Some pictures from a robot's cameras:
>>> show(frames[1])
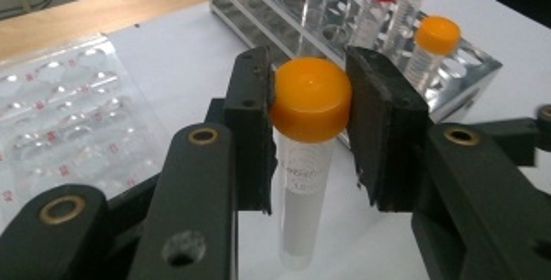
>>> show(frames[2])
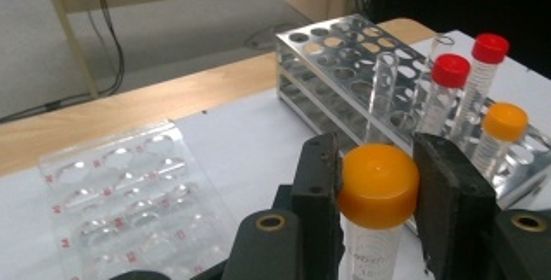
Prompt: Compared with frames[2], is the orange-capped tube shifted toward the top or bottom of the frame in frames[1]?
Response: top

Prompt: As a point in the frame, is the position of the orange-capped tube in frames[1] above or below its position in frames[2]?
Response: above

